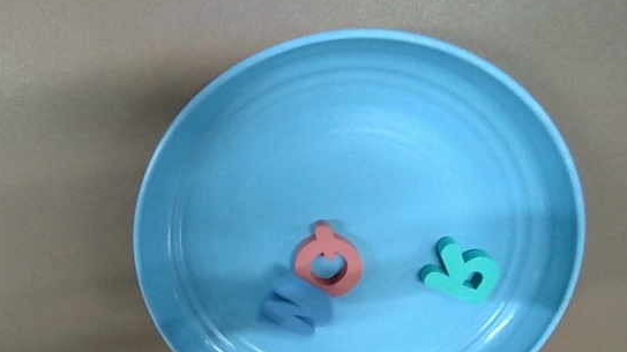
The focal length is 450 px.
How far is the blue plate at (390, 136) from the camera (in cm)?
19.3
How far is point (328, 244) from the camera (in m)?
0.21
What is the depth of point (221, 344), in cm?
23.2
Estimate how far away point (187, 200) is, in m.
0.20
